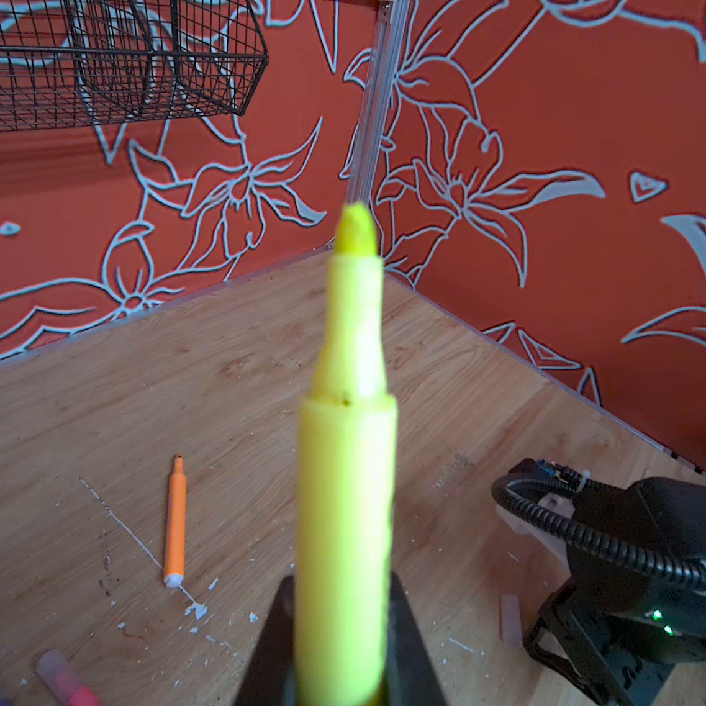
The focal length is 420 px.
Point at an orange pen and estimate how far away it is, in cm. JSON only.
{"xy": [175, 522], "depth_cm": 37.5}
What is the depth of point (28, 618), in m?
0.319
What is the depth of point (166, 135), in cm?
52.6
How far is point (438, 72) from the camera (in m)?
0.660
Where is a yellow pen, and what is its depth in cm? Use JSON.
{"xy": [347, 491], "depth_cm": 5.7}
